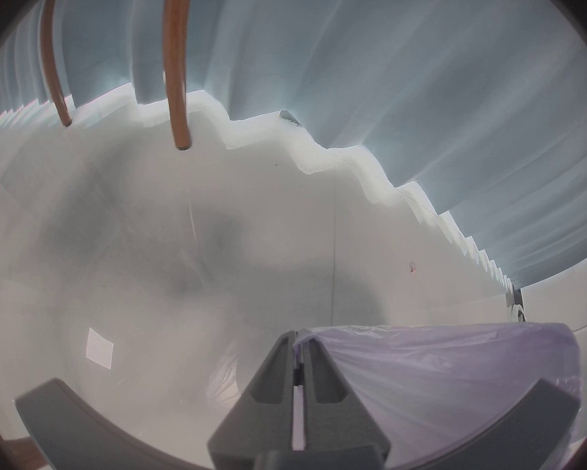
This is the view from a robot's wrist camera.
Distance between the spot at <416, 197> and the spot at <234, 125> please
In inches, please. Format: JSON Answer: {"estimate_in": 22}
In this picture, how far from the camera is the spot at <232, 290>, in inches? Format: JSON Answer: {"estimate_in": 8}
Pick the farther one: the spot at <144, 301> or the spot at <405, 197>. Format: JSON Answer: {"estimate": "spot at <405, 197>"}
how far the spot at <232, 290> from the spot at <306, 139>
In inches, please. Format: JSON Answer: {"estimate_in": 14}
